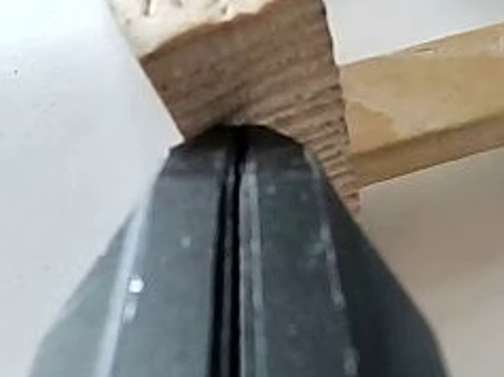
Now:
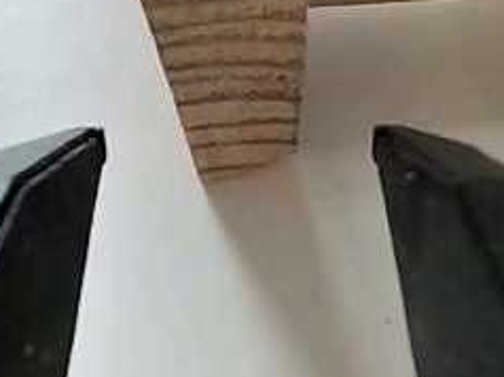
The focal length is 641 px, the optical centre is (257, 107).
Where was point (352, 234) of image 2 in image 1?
[456, 362]
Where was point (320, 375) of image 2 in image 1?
out of view
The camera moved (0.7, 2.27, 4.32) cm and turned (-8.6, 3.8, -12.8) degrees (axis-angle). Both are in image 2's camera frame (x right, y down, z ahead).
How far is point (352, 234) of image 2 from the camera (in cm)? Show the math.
Match in image 1: (456, 362)
Lens distortion: small
With the camera's turn undone = (456, 362) rotated by (8.6, -3.8, 12.8) degrees = (355, 284)
Parallax in y = 284 - 234 = 50 px
Pixels from centre = 284 - 107 = 177 px
Depth = (focal length · move down - pixels from centre · move ahead) / parallax = (641 · 2.27 - 177 · 4.32) / 50 = (1455.07 - 764.64) / 50 = 690.43 / 50 = 13.8 cm
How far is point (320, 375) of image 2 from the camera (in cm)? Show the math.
Match in image 1: out of view, so can't triangulate
Estimated depth ≈ 12.8 cm
